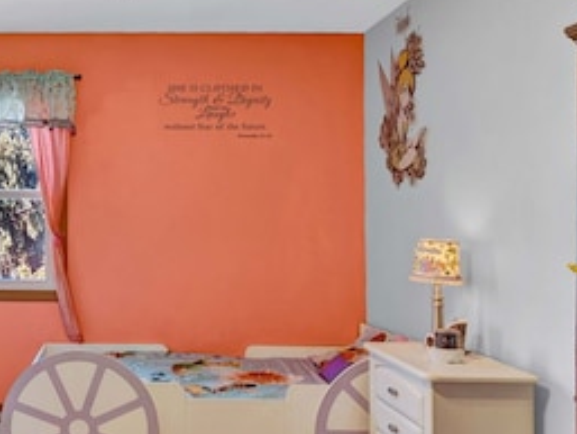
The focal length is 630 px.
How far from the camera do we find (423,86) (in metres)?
3.63

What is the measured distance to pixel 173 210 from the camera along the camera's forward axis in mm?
4039

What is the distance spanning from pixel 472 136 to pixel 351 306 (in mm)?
1537

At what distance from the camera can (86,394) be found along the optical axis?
2880 millimetres

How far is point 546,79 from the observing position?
272cm

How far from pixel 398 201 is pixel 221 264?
113 cm

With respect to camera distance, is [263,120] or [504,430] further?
[263,120]

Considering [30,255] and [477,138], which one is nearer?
[477,138]

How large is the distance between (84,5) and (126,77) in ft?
2.10

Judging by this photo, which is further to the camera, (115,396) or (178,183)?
(178,183)

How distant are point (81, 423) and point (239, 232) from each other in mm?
1679

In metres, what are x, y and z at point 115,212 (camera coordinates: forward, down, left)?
(3.94, -0.03, 1.13)

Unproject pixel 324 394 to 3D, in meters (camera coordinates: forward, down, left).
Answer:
(3.15, 0.85, -0.14)

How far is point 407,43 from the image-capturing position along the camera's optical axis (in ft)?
12.3

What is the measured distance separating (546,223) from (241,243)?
6.25 feet

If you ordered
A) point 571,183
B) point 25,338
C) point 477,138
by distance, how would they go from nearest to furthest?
point 571,183 → point 477,138 → point 25,338

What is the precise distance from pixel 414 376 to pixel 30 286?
2.40m

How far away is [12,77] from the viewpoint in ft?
12.1

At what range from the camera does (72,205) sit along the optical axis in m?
3.87

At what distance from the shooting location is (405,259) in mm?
3862

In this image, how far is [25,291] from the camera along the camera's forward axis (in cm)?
379

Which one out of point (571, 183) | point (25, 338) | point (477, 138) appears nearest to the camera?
point (571, 183)

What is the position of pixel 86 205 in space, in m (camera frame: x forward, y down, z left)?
(3.89, -0.08, 1.31)
